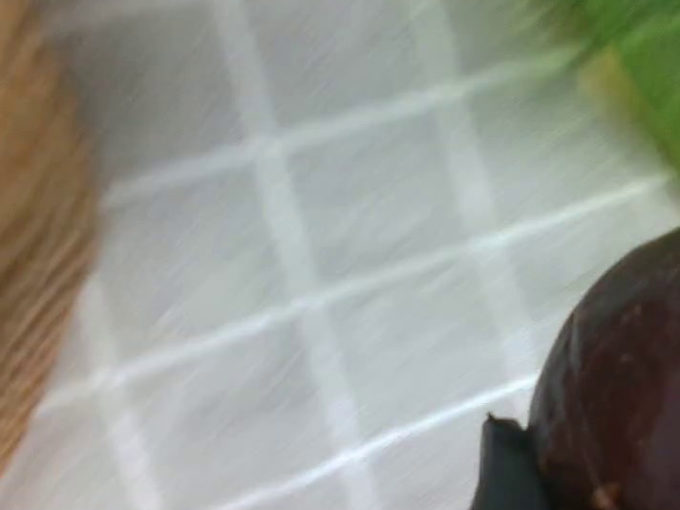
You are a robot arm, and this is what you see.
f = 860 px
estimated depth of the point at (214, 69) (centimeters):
22.1
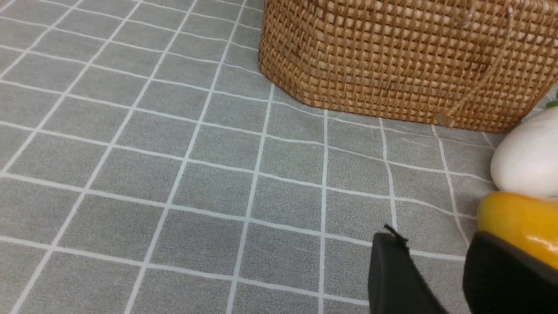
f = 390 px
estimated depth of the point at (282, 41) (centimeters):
31.7
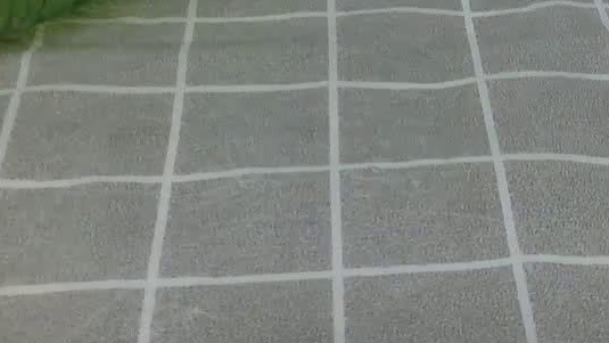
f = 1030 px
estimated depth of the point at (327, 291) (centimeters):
28.6
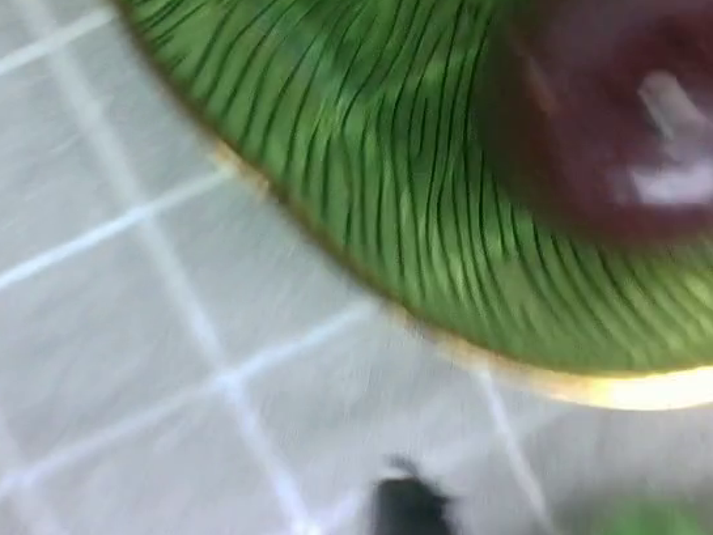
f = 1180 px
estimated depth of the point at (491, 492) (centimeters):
26.5
